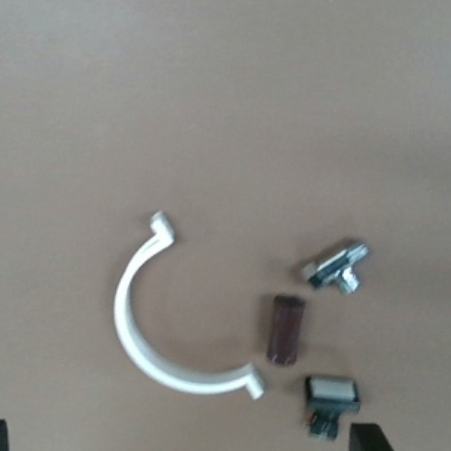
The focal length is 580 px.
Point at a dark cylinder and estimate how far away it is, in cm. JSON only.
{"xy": [288, 305], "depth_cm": 52.4}
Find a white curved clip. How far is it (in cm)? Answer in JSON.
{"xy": [155, 365], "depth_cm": 55.1}
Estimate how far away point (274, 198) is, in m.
0.518
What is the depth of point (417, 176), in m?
0.506
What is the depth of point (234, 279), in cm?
54.2
